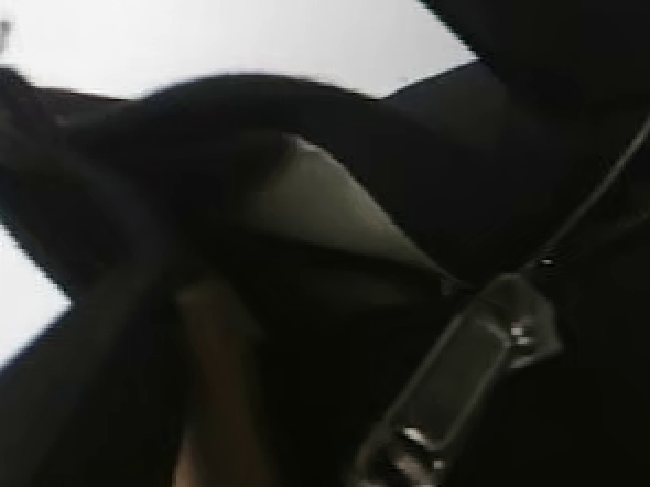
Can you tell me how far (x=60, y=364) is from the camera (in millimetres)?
97

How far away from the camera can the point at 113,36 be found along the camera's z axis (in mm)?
341

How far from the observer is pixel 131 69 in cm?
33.8

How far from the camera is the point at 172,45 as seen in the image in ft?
1.108

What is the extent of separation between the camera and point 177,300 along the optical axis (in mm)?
121

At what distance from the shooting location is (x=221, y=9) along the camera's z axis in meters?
0.338

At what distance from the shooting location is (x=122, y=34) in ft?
1.118

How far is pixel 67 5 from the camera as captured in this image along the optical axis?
0.345m

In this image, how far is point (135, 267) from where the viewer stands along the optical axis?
115mm
